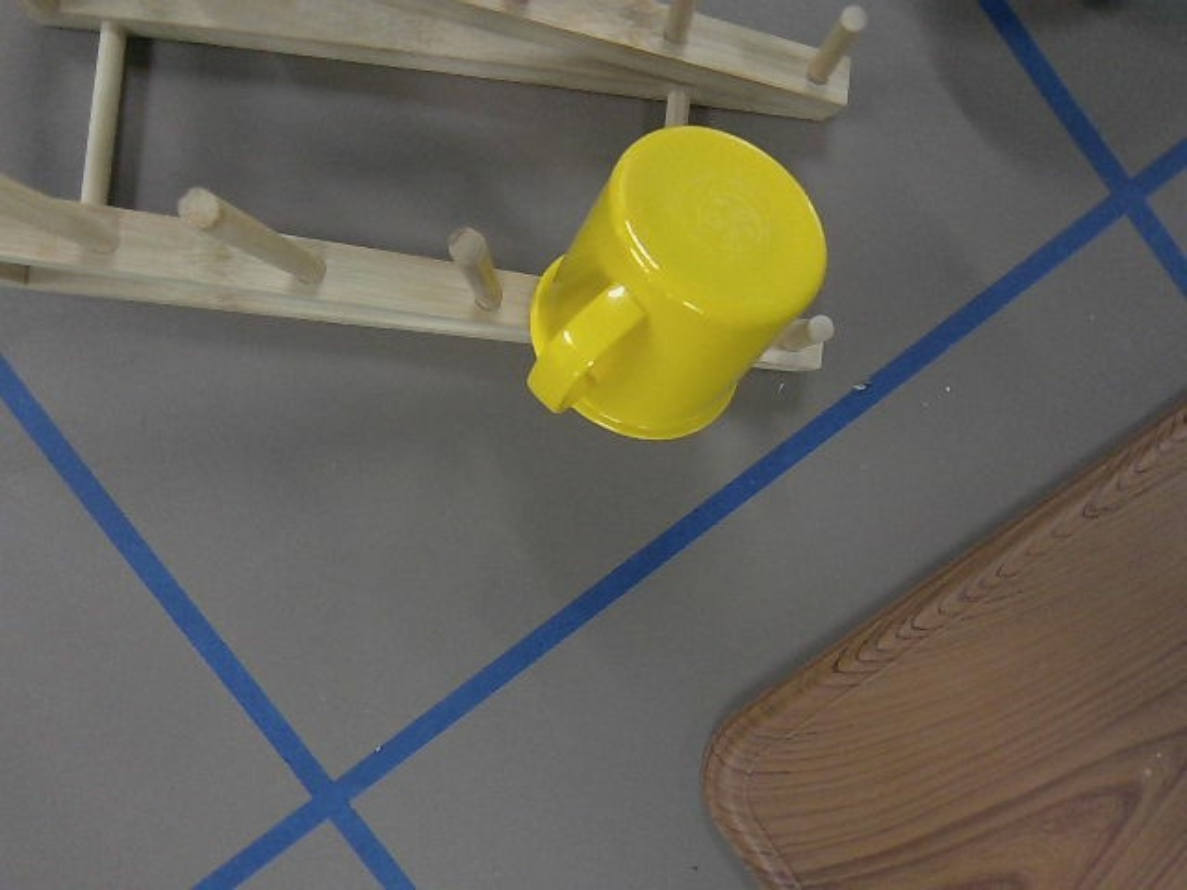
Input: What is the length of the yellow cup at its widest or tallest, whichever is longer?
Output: About 0.093 meters.
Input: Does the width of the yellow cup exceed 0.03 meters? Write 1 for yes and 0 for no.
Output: 1
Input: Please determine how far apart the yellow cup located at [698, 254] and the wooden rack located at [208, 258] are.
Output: 0.146 meters or so.
